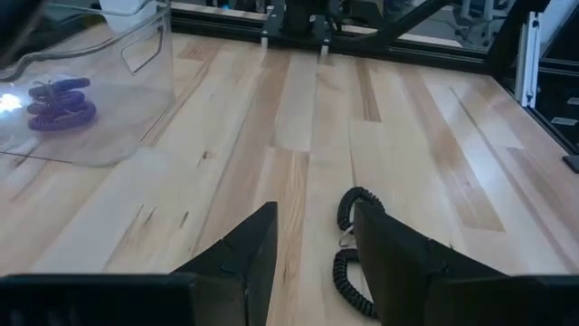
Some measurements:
If a wipe transition reveals the image starting from the right edge, is the gripper revealed before or after the purple spring keychains at pixel x=60, y=103?
a: after
b: before
b: before
To get the purple spring keychains at pixel x=60, y=103 farther from the gripper, should someone slide it left or right in the camera image?
a: right
b: left
b: left
Which of the black coil at pixel x=341, y=271 or the purple spring keychains at pixel x=60, y=103 could the wrist camera touch with a longer straight move?
a: the purple spring keychains
b: the black coil
a: the purple spring keychains
